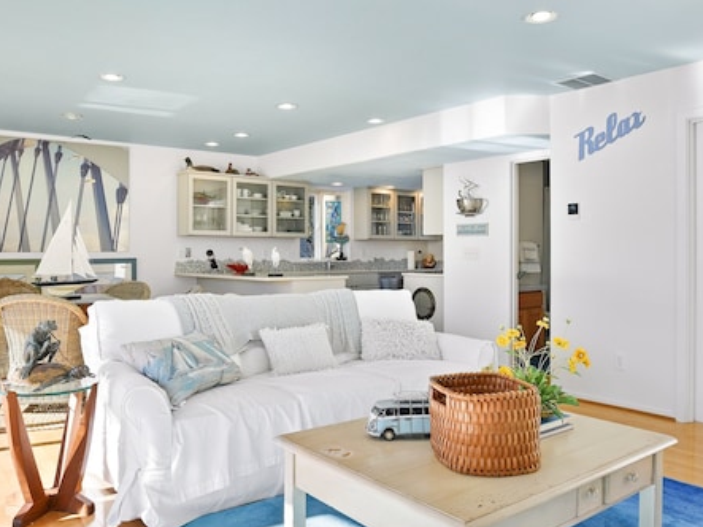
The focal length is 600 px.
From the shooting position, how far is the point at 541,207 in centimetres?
692

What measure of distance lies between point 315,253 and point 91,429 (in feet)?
19.7

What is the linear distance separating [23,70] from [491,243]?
4470 millimetres

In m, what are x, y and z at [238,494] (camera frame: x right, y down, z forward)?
(-0.50, 1.01, 2.63)

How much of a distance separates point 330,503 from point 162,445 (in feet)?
2.58

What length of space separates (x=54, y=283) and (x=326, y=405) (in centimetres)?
351

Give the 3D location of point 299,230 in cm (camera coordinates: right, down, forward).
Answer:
(-72, -44, 807)

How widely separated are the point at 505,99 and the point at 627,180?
3.82 ft

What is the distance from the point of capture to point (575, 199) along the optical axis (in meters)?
4.95

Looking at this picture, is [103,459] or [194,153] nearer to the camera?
[103,459]

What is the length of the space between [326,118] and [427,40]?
2195 millimetres

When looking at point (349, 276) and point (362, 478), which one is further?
point (349, 276)

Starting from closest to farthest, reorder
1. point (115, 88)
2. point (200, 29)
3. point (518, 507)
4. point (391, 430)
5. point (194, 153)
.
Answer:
point (518, 507) < point (391, 430) < point (200, 29) < point (115, 88) < point (194, 153)

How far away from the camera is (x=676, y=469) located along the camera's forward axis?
335 cm

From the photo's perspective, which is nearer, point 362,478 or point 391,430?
point 362,478

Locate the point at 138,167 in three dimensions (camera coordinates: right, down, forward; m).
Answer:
(-2.54, -1.14, 6.98)

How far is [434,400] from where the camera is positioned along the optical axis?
6.79 ft

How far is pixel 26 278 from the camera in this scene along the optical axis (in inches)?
240

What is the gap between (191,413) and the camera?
2573mm

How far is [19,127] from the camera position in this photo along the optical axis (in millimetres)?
5934

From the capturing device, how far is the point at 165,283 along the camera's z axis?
7.23 meters

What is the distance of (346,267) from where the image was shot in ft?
27.7

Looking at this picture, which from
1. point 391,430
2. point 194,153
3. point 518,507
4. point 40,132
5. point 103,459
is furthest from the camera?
point 194,153
